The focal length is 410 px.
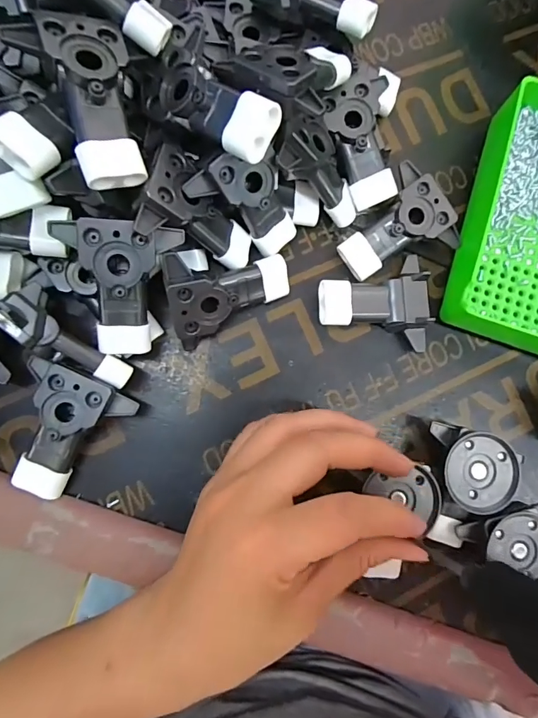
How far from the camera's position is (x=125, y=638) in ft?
0.648

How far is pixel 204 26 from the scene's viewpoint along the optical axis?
0.228m

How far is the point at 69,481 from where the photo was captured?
0.226 meters

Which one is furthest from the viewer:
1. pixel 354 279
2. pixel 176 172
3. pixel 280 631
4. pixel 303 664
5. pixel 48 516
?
pixel 303 664

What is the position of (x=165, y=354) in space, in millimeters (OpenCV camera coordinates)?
(-58, -3, 237)

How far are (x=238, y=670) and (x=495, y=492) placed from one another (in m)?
0.155

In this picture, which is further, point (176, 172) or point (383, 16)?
point (383, 16)

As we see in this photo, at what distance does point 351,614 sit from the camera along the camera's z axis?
0.225m

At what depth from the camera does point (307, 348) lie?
0.246m

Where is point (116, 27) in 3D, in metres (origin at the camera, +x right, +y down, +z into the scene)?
(-0.065, -0.143, 0.178)

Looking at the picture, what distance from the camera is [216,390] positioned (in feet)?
0.777

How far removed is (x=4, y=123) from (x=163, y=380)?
0.443 ft

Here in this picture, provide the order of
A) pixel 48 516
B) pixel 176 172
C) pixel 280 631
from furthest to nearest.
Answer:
pixel 48 516, pixel 176 172, pixel 280 631

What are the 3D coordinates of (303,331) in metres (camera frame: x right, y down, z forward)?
(0.021, -0.017, 0.246)

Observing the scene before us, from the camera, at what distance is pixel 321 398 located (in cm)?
24.5

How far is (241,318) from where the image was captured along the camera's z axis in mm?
243

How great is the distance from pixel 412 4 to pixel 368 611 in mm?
386

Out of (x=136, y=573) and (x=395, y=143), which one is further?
(x=395, y=143)

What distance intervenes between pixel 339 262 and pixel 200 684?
0.225 m

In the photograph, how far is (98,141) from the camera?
0.171m

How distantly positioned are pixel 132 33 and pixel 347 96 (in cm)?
11.0

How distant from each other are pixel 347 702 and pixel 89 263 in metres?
0.311
